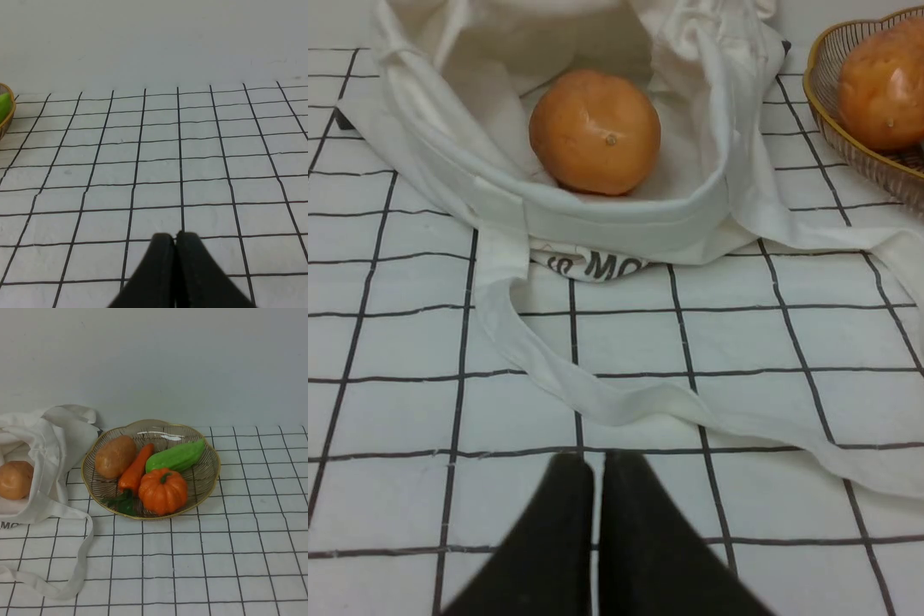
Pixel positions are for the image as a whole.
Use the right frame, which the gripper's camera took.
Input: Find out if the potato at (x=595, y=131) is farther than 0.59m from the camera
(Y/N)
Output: N
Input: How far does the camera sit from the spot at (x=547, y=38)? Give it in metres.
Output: 0.440m, roughly.
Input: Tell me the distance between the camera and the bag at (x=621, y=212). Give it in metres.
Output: I'd say 0.328m.
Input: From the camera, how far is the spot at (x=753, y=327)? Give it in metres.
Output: It's 0.344m away.
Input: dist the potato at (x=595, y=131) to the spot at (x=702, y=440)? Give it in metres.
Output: That's roughly 0.157m.
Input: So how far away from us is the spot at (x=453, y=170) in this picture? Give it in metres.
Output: Somewhere near 0.351m.
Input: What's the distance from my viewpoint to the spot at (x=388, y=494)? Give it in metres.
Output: Close to 0.272m.
